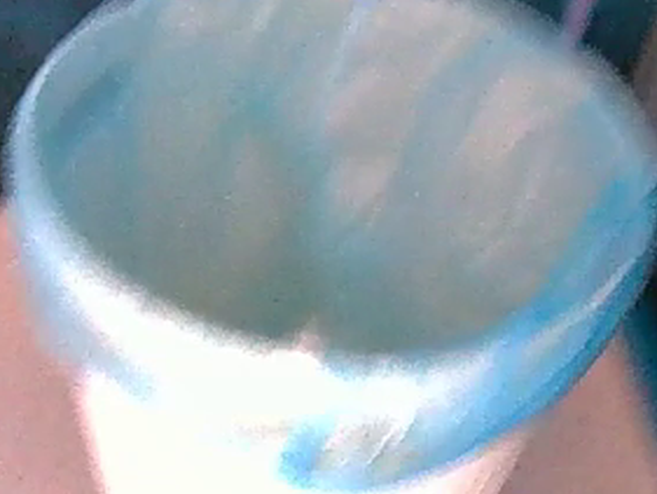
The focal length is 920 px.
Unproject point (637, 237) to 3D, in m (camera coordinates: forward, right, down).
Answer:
(0.343, 0.116, -0.004)

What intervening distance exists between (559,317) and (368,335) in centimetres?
21.4

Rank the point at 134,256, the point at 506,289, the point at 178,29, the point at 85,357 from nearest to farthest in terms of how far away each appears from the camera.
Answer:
the point at 85,357
the point at 506,289
the point at 178,29
the point at 134,256

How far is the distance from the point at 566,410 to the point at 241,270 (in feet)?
0.907

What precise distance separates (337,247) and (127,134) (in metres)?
0.135

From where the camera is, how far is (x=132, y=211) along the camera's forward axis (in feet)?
1.574

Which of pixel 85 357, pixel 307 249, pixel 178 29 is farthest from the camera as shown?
pixel 307 249

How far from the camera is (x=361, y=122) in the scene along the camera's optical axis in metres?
0.502

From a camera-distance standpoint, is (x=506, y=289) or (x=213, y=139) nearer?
(x=506, y=289)

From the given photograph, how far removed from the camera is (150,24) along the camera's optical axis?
43.9cm

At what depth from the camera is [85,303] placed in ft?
1.033

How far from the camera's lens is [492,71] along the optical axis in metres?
0.461

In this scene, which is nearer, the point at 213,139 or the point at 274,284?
the point at 213,139

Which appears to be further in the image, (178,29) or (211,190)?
(211,190)

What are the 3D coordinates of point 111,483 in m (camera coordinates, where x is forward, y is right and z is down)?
(0.478, -0.114, 0.123)

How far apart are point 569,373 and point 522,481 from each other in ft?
1.036

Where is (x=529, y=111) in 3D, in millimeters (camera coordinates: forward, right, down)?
(449, 99, -67)

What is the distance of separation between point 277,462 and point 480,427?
0.226ft

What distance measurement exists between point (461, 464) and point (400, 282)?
6.36 inches

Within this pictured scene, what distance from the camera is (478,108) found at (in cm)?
47.2

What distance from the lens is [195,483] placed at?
1.205ft

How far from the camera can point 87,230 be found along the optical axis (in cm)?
44.6

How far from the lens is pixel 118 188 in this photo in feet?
1.529
